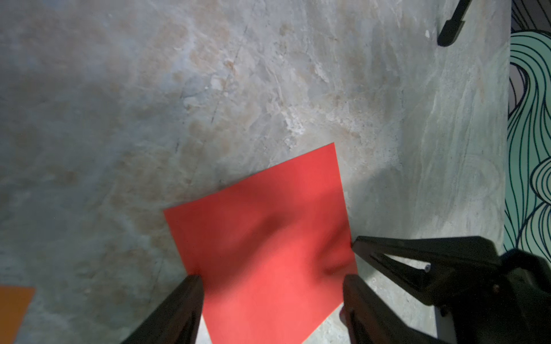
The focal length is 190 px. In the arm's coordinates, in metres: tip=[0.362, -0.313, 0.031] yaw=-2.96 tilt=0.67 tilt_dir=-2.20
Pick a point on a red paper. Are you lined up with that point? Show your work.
Red paper: pixel (263, 238)
Spot straight below the gripper: (253, 265)
Offset right in the picture ≈ 0.006 m
Offset up in the picture ≈ 0.014 m
Picture right, in the arm's axes = (cos(yaw), sin(yaw)) = (cos(-2.96), sin(-2.96)) = (-0.984, -0.181)
Picture up, in the arm's axes = (-sin(yaw), cos(yaw)) = (0.181, -0.984)
Move = offset right * picture right + offset up * picture up = 0.006 * (-0.984, -0.181) + 0.014 * (0.181, -0.984) = (-0.003, -0.015) m
Target = tip + move = (0.362, -0.313) + (-0.003, -0.015) = (0.359, -0.328) m
Distance to move = sqrt((-0.003)^2 + (-0.015)^2) = 0.015 m
Lined up (within 0.02 m)? 0.015 < 0.02, so yes
